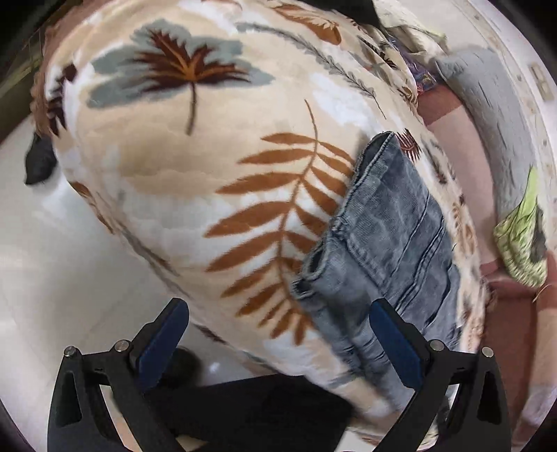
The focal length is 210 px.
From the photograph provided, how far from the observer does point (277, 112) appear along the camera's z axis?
0.14 m

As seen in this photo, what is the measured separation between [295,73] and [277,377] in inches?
14.75

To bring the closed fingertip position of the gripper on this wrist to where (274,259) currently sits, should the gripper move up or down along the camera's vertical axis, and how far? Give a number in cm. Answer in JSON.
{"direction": "up", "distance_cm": 2.2}

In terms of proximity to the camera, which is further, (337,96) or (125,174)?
(337,96)

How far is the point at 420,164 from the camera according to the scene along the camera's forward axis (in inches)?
11.62

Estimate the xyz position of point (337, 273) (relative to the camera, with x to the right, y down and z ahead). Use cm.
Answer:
(3.4, 1.9, 11.7)

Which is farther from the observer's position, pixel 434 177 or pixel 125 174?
pixel 434 177

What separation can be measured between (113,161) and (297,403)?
30.4cm

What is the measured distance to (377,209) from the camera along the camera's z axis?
14.0 centimetres

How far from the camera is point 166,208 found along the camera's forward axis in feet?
0.37

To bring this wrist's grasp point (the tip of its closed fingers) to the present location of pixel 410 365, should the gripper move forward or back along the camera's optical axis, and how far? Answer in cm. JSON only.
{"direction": "back", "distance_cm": 7.1}

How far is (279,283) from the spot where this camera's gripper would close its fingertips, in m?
0.008

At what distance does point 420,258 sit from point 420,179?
2.90 inches

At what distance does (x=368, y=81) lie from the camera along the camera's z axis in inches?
9.87

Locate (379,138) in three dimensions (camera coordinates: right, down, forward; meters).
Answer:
(0.095, -0.094, 0.165)

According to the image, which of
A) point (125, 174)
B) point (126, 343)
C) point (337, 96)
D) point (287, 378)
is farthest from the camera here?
point (287, 378)

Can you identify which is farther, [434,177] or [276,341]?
[434,177]

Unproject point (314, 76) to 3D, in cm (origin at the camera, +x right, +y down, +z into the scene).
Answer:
(4.0, -17.5, 17.7)

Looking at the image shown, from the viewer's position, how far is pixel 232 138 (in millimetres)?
121

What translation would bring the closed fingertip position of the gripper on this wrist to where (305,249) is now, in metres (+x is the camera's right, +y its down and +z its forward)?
(0.019, -0.028, 0.009)

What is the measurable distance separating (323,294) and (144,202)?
0.393ft

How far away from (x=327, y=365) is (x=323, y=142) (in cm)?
19.0

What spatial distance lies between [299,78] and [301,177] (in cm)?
11.7

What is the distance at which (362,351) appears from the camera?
132 millimetres

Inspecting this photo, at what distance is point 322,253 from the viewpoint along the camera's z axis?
0.12 metres

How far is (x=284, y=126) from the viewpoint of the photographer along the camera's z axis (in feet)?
0.46

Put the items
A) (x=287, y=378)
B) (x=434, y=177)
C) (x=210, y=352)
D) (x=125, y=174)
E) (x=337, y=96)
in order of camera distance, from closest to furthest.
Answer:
1. (x=125, y=174)
2. (x=337, y=96)
3. (x=287, y=378)
4. (x=434, y=177)
5. (x=210, y=352)
